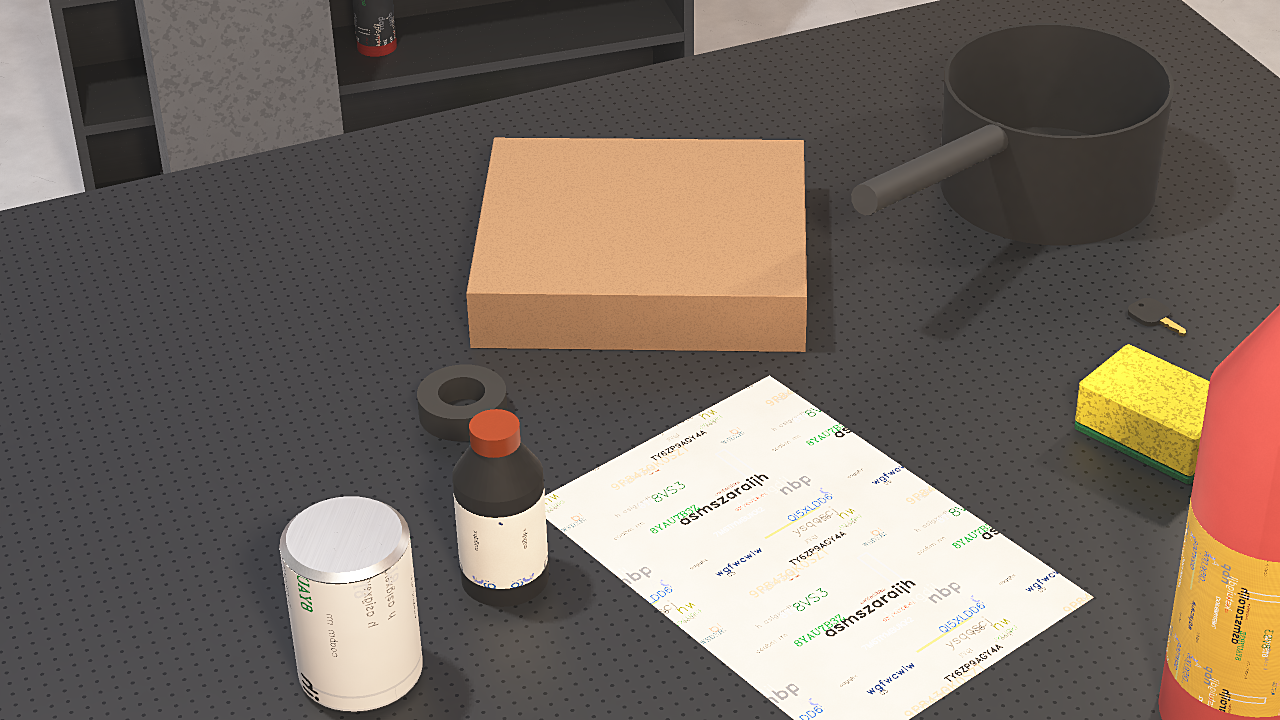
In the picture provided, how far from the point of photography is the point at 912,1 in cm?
362.9

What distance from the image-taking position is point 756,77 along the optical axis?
6.438 feet

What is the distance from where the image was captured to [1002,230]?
176.4 cm

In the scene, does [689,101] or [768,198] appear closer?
[768,198]

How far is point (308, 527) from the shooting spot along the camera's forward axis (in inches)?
53.15

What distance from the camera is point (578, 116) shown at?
1918 mm

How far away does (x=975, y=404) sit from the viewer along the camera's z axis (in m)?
1.61

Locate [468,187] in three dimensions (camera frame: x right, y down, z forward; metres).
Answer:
(-0.133, -0.134, 1.836)

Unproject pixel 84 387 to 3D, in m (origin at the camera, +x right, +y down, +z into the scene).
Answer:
(-0.386, 0.019, 1.640)

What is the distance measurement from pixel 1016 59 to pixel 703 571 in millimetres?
579

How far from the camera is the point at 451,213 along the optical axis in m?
1.81

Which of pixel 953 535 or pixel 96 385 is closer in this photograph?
pixel 953 535

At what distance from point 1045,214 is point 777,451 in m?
0.32

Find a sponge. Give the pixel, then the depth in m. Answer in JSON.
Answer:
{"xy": [1145, 410], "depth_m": 1.534}

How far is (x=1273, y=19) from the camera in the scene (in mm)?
3564

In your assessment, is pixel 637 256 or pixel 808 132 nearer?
pixel 637 256

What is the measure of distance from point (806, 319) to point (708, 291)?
0.301ft

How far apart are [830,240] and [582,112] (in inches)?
10.58
